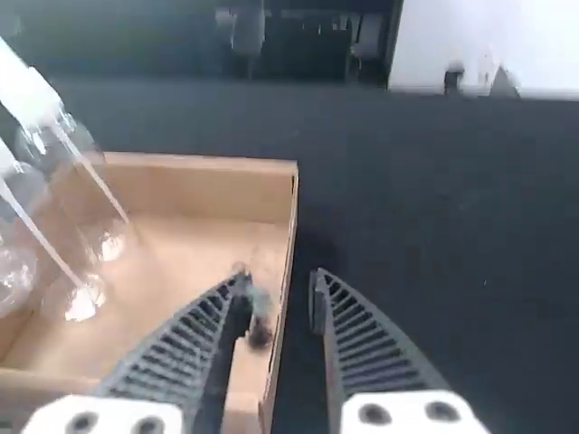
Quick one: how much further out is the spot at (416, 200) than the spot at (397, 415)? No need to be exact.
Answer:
Approx. 21 cm.
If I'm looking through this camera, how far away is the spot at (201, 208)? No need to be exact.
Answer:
Approx. 29 cm.
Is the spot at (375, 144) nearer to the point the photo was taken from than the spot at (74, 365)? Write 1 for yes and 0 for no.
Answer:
0
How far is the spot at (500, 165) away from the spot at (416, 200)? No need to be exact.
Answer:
Approx. 7 cm.
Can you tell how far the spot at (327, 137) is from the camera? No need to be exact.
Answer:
Approx. 34 cm.
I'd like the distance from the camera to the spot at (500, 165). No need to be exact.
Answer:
Approx. 30 cm.
